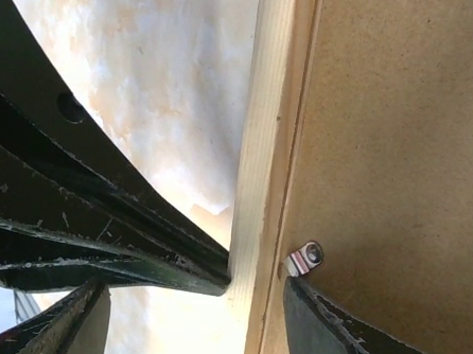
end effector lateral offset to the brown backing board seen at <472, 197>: Right 2.4 in.
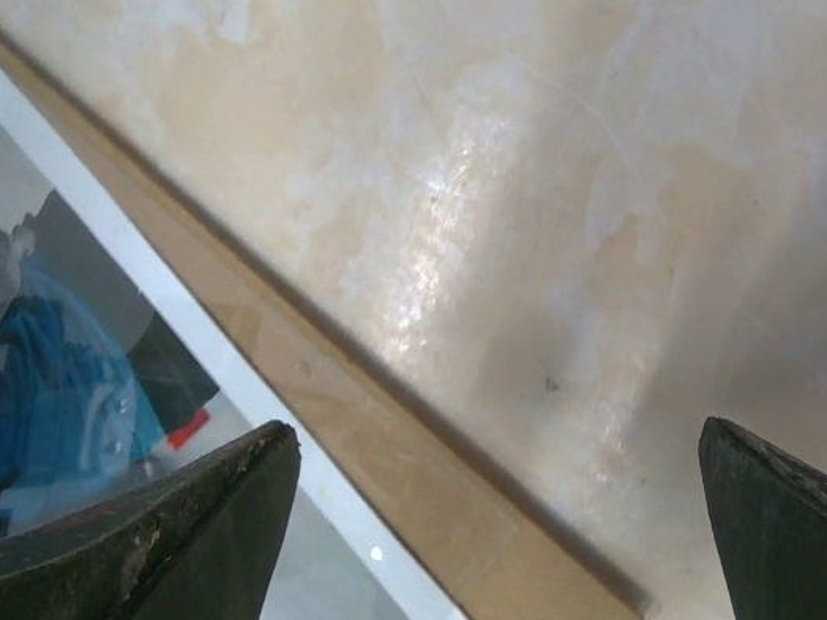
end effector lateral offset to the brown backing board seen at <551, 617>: Right 0.5 in.
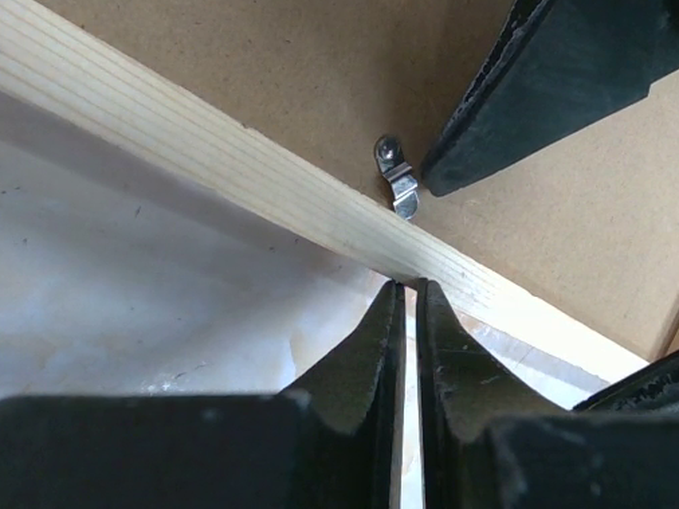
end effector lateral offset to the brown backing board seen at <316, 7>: Left 0.8 in.
